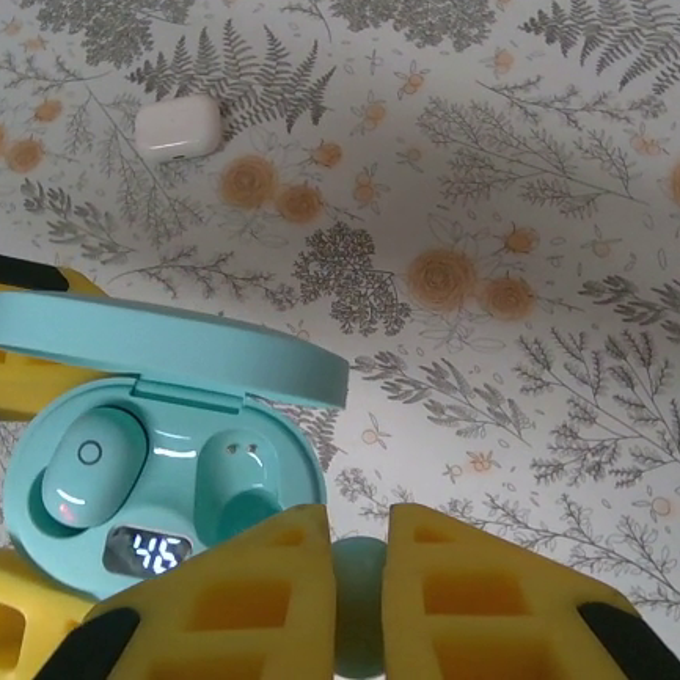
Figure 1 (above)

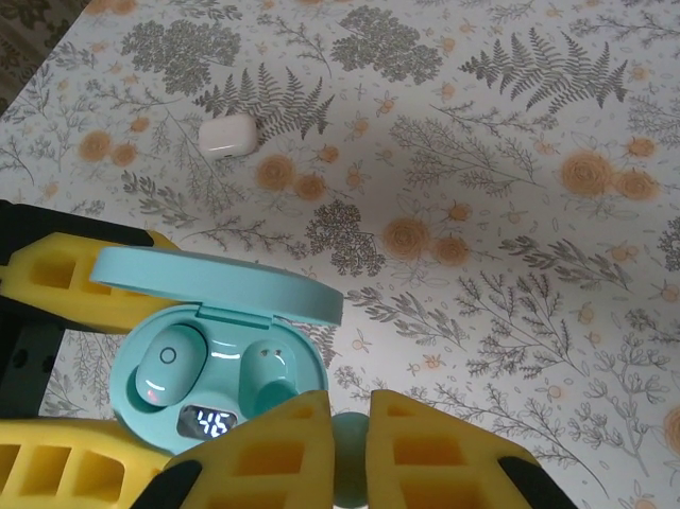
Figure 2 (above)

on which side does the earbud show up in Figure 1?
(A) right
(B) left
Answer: B
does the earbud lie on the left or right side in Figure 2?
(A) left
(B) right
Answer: A
